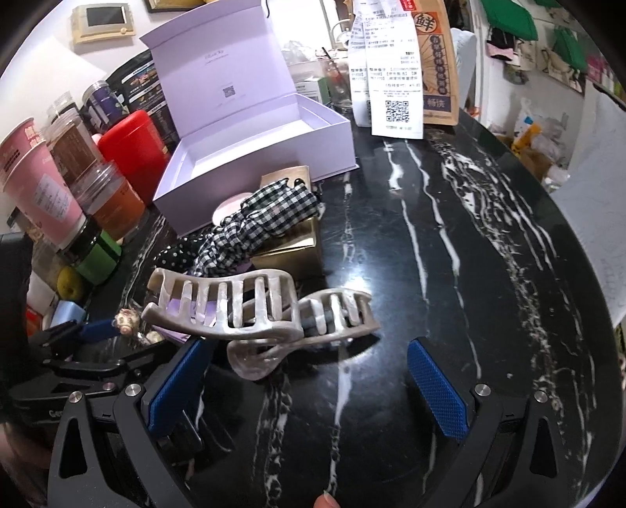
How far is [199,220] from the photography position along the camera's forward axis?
0.803ft

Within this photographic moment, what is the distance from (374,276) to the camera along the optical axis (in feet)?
0.554

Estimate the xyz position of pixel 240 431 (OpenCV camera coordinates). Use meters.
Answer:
(-0.043, 0.104, 0.122)

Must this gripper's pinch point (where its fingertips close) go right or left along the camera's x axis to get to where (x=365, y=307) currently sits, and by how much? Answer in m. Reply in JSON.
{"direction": "right", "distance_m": 0.032}

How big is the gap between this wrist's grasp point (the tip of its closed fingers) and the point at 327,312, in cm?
1.6

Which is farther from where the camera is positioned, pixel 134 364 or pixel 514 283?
pixel 514 283

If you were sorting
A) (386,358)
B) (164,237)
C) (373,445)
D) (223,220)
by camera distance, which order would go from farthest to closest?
(164,237) → (223,220) → (386,358) → (373,445)

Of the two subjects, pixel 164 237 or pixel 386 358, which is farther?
pixel 164 237

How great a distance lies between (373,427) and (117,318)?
0.651ft

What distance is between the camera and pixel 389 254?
6.97 inches

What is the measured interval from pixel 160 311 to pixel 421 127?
331mm

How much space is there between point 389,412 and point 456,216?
17.0 cm

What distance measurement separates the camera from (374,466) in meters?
0.095

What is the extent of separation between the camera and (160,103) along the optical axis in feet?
1.003

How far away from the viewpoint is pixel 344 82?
0.374 m

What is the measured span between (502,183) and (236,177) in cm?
29.5

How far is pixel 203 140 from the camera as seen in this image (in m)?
0.359

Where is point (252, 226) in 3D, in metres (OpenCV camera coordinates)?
(-0.034, -0.024, 0.141)

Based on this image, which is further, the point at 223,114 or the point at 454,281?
the point at 223,114

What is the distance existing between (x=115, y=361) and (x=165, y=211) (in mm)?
174

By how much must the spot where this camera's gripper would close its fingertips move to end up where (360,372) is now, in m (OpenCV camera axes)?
(0.030, 0.027, 0.003)

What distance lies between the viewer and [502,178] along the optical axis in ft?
0.661

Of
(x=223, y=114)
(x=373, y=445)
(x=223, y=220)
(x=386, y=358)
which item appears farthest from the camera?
(x=223, y=114)

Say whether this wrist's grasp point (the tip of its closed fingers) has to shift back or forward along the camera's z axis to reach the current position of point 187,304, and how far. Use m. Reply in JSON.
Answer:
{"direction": "back", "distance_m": 0.026}

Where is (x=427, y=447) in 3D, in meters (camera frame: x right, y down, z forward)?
(0.066, 0.101, 0.094)

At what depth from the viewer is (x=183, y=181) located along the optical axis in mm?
306

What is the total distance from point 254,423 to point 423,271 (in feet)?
0.508
